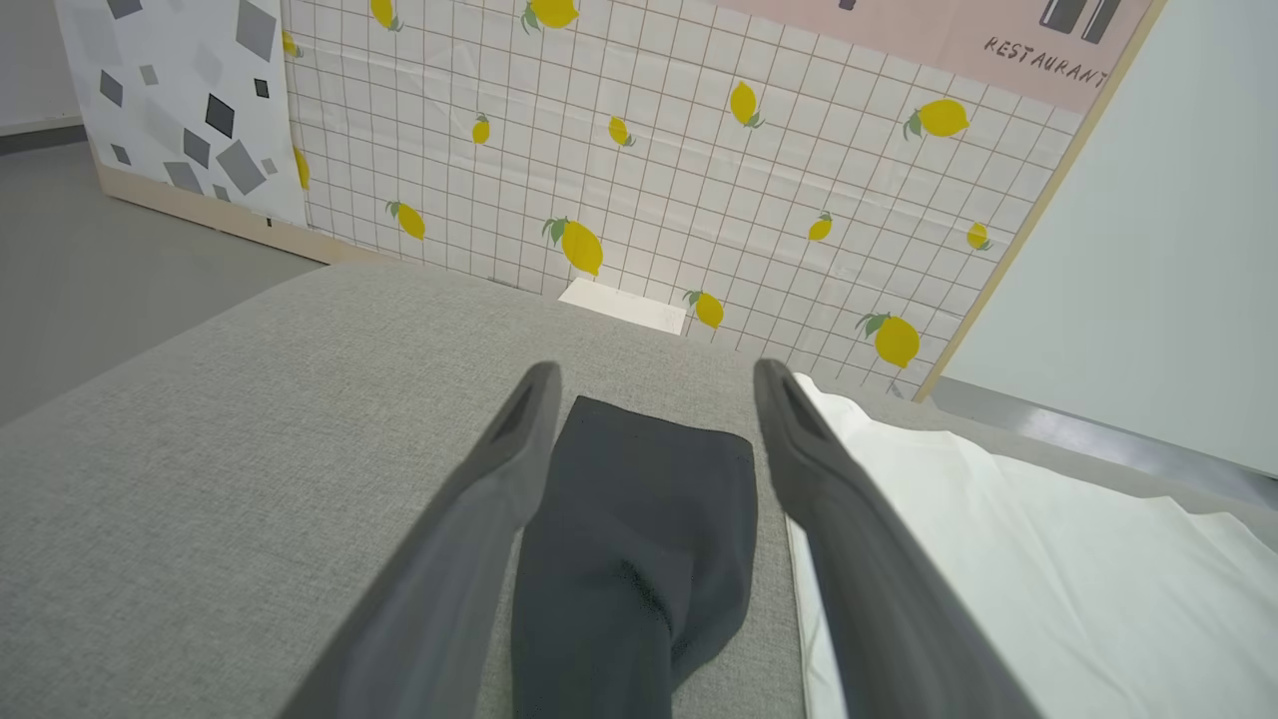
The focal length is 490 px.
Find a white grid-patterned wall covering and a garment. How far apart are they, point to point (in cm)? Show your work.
White grid-patterned wall covering: at (699, 201), depth ≈ 79.5 cm
Garment: at (636, 552), depth ≈ 20.1 cm
Difference in the image plane ≈ 33.0 cm
Depth difference = 79.5 - 20.1 = 59.4 cm
Total distance = √(difference in the image plane² + depth difference²) = √(33.0² + 59.4²) = 68.0 cm
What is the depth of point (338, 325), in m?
0.323
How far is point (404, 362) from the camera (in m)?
0.298
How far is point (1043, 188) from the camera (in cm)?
68.5
